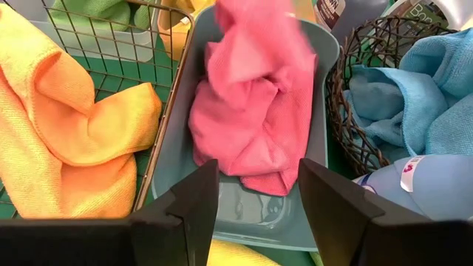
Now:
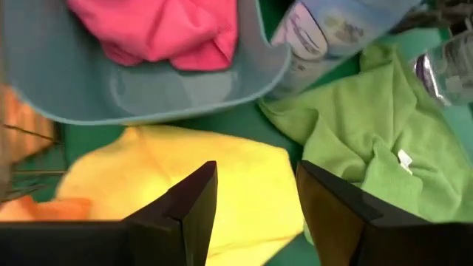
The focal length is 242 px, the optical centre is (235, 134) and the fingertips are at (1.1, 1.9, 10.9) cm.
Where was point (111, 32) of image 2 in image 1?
[208, 150]
